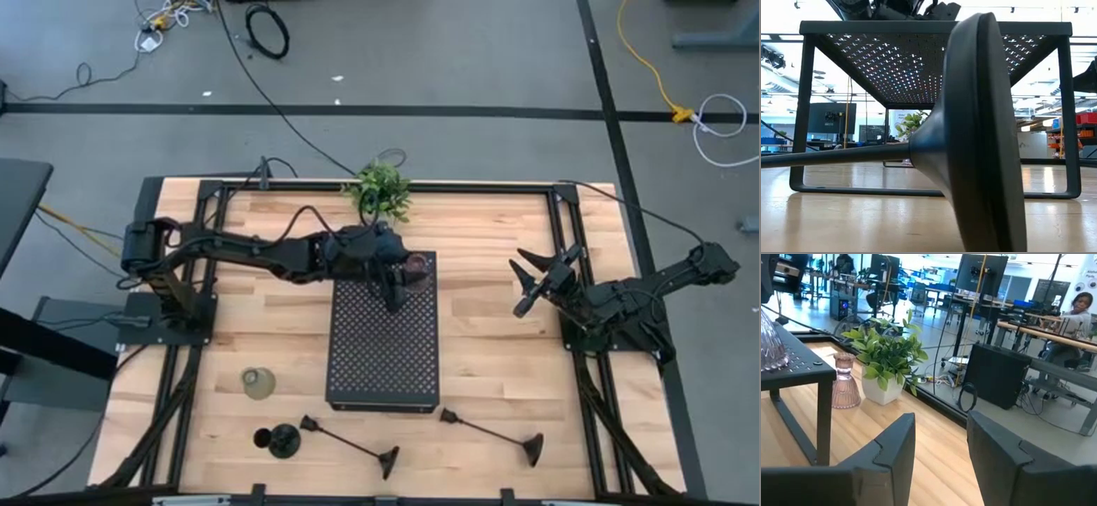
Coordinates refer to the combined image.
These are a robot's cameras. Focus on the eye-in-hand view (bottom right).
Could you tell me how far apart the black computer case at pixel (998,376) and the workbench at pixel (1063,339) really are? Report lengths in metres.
0.664 m
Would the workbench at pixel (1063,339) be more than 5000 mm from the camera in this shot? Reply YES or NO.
NO
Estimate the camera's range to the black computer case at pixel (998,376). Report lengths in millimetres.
2319 mm
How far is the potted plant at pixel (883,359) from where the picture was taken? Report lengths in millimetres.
403 mm
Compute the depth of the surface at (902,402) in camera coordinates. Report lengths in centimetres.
48.9 cm
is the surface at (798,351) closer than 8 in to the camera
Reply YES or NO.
NO
